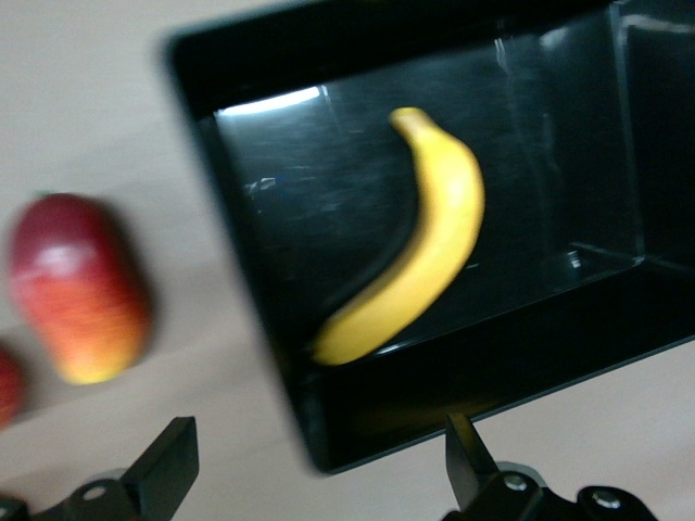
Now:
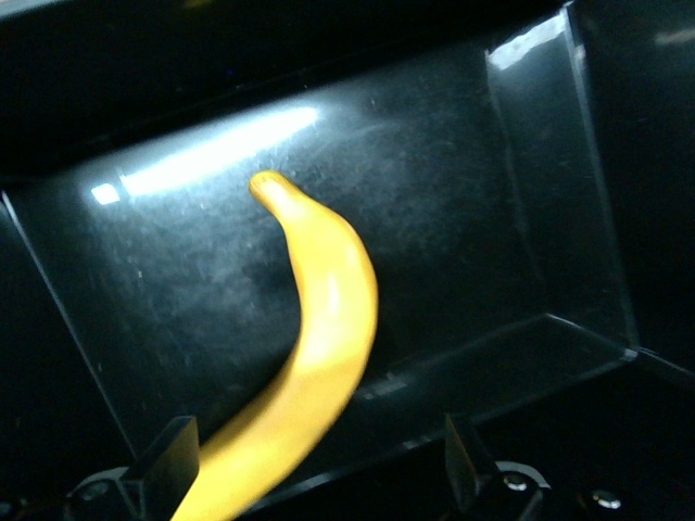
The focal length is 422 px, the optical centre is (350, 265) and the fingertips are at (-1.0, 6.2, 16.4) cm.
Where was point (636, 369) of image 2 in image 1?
[642, 270]
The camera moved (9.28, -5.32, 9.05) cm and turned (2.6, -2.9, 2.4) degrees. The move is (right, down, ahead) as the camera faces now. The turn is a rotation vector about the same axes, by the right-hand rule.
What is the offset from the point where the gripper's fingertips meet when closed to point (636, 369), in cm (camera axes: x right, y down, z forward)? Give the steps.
Match in image 1: (642, 270)
Lens distortion: small
With the camera's turn undone = (642, 270) rotated by (-2.6, 2.9, -2.4) degrees = (675, 277)
Parallax in y = 277 − 369 = -92 px
Pixels from centre = 277 − 265 = 12 px
Depth = (focal length × move down − pixels from centre × move ahead) / parallax = (422 × (-5.32) − 12 × 9.05) / (-92) = (-2245.04 − 108.6) / (-92) = -2353.64 / (-92) = 25.6 cm
Right of the camera ≈ 17.5 cm
Down from the camera ≈ 6.4 cm
From the fingertips = (right, down, depth) − fingertips = (17.5, 6.4, 25.6) − (-1.0, 6.2, 16.4) = (18.5, 0.2, 9.2) cm
Would closing now pinch that exact spot? no
